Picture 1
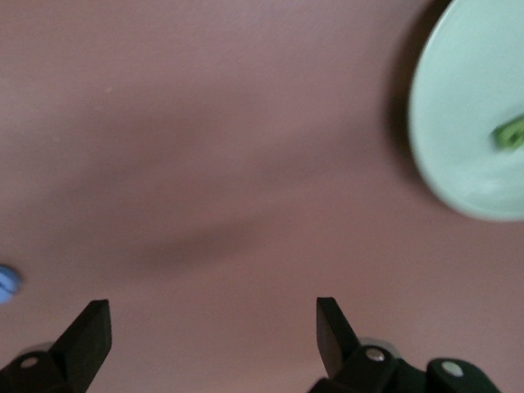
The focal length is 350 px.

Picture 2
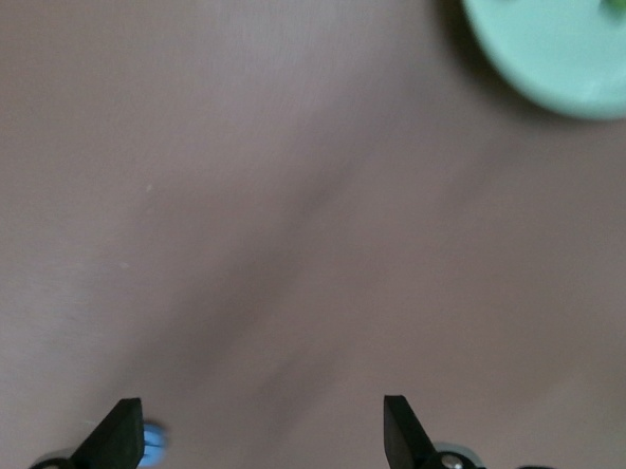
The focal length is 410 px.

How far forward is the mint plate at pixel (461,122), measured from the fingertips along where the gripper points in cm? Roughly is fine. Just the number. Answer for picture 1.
11
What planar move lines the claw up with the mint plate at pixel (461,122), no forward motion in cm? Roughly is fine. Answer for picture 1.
right: 18, then up: 9
